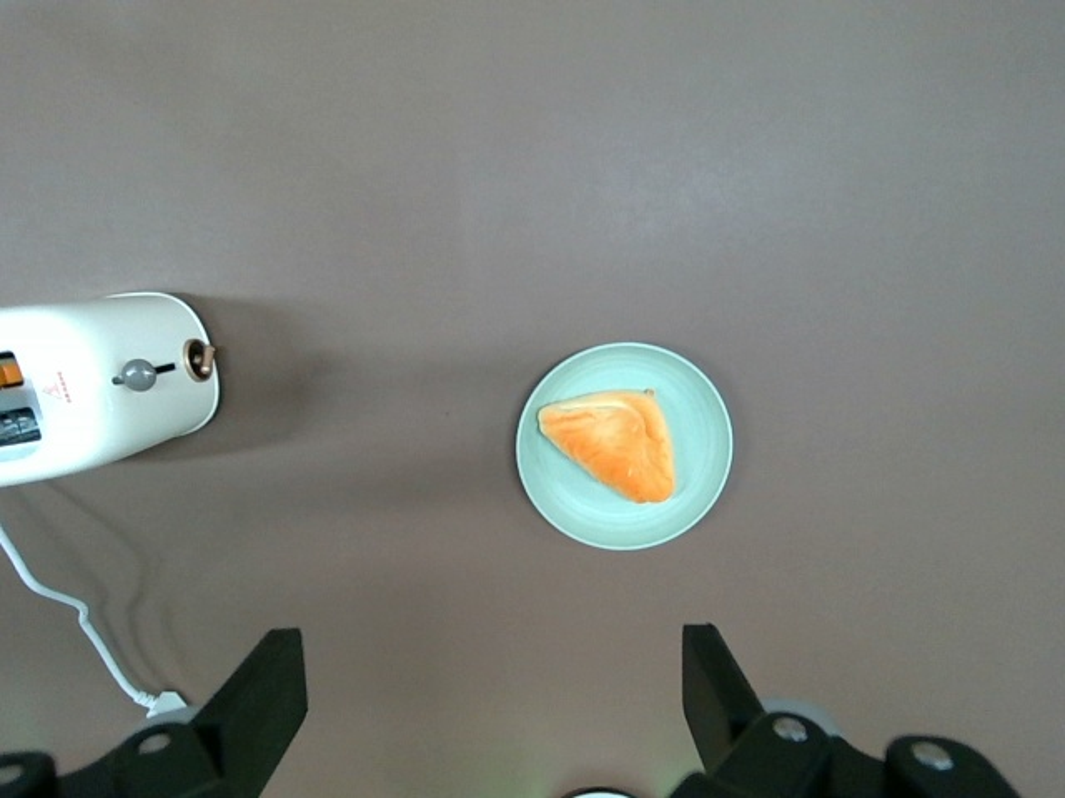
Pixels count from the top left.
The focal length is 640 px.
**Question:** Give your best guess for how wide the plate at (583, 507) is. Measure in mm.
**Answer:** 202 millimetres

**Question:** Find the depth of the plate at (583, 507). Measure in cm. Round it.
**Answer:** 62 centimetres

